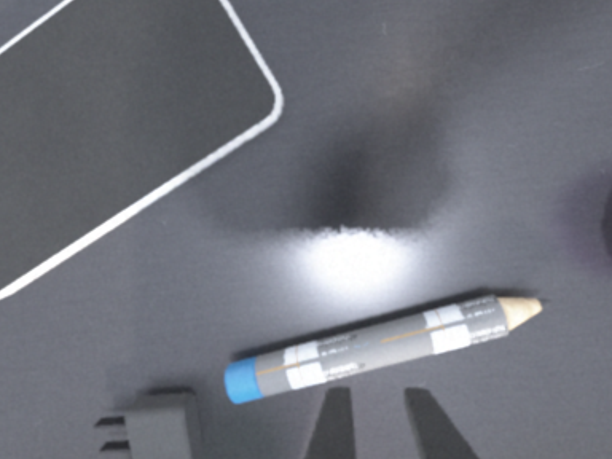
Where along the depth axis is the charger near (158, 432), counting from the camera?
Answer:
Approximately 172 mm
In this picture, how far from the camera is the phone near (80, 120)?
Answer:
Approximately 159 mm
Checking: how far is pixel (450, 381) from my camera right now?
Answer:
Approximately 176 mm
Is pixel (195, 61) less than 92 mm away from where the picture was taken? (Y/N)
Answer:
N
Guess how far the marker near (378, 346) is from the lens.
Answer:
Approximately 158 mm
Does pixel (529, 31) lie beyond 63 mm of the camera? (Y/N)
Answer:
Y
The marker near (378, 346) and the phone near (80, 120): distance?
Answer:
Approximately 148 mm
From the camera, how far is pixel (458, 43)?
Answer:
Approximately 152 mm
